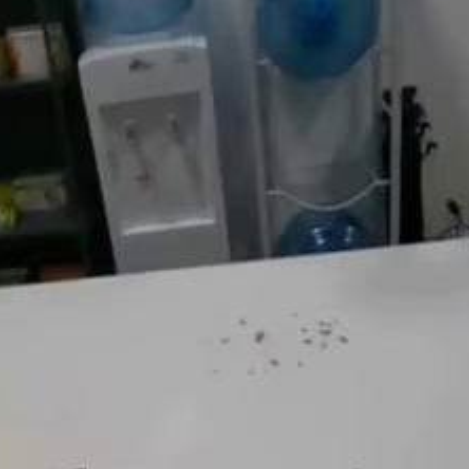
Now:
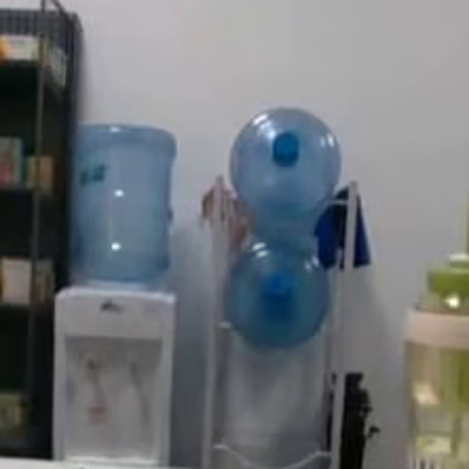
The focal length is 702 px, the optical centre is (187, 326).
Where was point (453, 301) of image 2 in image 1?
out of view
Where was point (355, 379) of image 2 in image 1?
[410, 93]
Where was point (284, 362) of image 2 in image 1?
[331, 89]
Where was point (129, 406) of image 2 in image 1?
[177, 167]
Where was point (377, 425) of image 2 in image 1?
[434, 140]
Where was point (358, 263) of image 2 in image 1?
out of view
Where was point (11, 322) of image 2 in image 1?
[35, 101]
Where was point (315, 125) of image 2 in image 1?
out of view
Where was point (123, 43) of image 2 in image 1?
out of view
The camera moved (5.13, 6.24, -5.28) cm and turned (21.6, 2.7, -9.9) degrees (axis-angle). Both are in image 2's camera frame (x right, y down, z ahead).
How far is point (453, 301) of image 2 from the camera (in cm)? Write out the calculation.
In image 1: out of view, so can't triangulate
Estimated depth ≈ 61.0 cm
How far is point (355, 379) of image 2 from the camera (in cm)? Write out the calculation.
In image 1: (410, 93)
Lens distortion: small
Corrected for the turn = (410, 93) rotated by (-21.6, -2.7, 9.9) degrees = (378, 402)
Parallax in x = 378 − 355 = 23 px
Pixels from centre = 378 − 187 = 191 px
Depth = (focal length × move right − pixels from centre × move ahead) ÷ parallax = (702 × 5.13 − 191 × (-5.28)) ÷ 23 = (3601.26 − (-1008.48)) ÷ 23 = 4609.74 ÷ 23 = 200.4 cm
